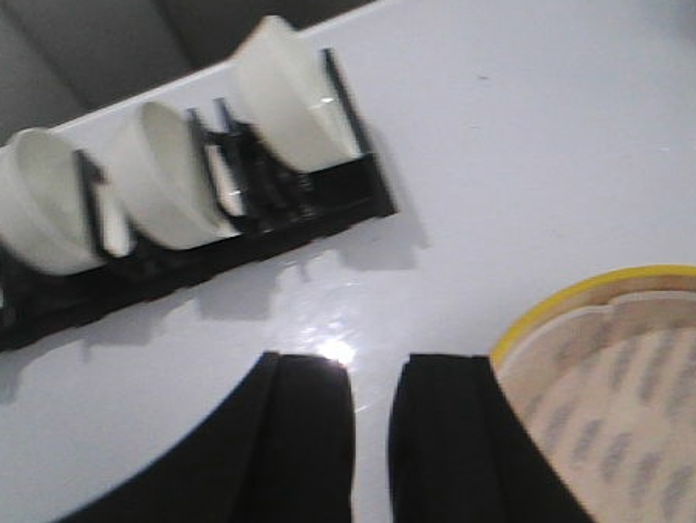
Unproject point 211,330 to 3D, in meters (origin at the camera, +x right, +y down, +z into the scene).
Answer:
(-0.106, 0.053, 0.594)

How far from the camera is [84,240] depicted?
56.7 centimetres

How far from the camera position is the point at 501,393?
0.340 ft

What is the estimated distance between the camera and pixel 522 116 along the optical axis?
0.619 m

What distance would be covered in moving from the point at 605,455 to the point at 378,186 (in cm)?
26.1

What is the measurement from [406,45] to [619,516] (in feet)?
1.484

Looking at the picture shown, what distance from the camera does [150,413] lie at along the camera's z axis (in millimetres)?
572

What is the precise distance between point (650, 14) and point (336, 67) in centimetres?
28.2

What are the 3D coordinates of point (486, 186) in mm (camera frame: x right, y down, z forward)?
(110, -60, 596)

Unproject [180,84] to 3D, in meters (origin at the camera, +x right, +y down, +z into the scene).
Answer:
(-0.160, -0.169, 0.725)

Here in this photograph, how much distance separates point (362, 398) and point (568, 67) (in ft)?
1.077

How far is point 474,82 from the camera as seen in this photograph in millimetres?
648

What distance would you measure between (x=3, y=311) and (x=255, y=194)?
21.5 centimetres

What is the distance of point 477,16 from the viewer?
682 mm

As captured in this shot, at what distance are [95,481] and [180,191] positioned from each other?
216mm

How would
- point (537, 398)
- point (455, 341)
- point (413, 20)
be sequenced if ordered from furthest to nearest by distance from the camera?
point (413, 20) → point (455, 341) → point (537, 398)

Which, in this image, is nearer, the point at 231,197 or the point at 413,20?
the point at 231,197

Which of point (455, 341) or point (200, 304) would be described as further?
point (200, 304)

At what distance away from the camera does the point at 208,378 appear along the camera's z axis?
575 millimetres

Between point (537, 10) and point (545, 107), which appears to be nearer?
point (545, 107)

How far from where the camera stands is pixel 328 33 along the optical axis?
2.344 ft

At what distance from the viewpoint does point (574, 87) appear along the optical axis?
62.2cm

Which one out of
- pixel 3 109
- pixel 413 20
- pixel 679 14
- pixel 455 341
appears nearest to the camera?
pixel 455 341
